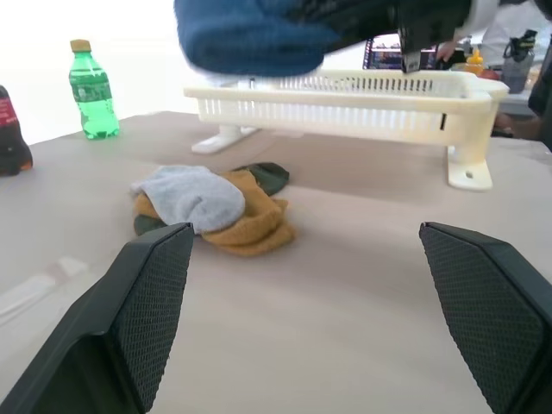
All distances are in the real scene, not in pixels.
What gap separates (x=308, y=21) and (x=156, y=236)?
158 millimetres

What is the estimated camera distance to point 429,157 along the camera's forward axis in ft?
1.65

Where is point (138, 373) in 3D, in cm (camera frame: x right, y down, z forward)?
(-2.7, 3.2, 6.4)

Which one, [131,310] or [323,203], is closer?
[131,310]

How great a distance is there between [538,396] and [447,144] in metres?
0.37

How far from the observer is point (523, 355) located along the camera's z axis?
0.06 meters

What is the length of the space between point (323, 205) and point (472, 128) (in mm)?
182

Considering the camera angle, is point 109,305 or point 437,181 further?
point 437,181

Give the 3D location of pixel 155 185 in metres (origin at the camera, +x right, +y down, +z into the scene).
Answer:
(-0.130, -0.021, 0.349)

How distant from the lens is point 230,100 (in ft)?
1.50

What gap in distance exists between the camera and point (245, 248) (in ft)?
0.94

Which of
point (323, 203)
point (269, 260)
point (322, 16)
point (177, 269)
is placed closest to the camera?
point (177, 269)

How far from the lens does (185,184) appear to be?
0.34 m

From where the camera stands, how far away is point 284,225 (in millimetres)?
299

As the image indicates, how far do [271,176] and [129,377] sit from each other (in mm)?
395

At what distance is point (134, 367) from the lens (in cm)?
6.3

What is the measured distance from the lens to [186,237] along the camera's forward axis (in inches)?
3.81

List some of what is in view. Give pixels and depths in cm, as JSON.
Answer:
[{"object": "basket", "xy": [362, 104], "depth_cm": 37.9}]
